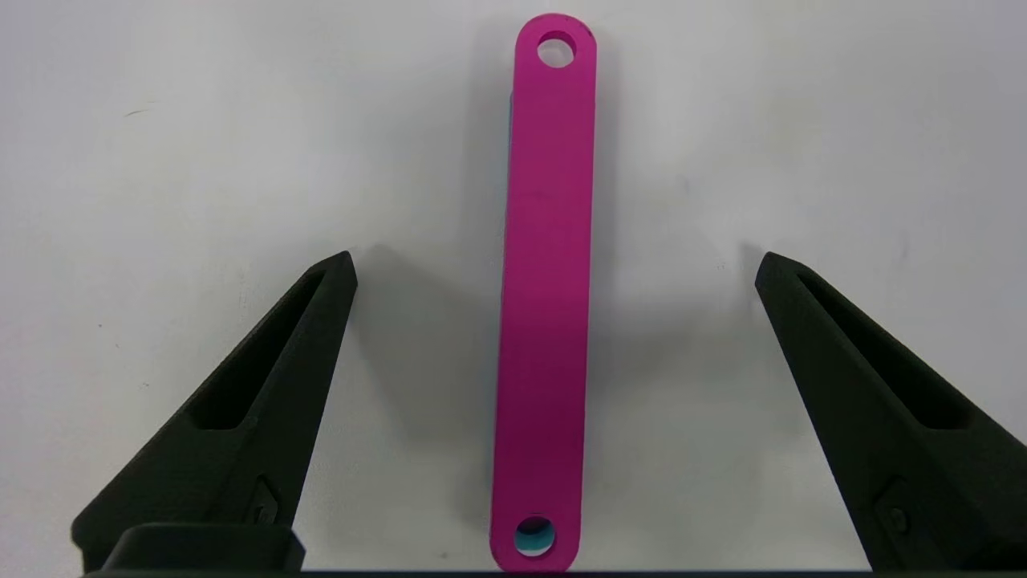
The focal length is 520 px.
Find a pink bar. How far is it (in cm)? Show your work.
Location: (543, 334)
Edge pixels: (502, 291), (588, 295)
Span in the image = √((588 − 502)² + (295 − 291)²) = 86 px
Physical span ≈ 2.0 cm
Distance from the camera = focal length × physical span / span in the image = 520 × 2.0 / 86 = 12.1 cm
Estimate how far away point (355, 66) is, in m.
0.141
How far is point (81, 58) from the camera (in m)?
0.138
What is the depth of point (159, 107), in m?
0.137
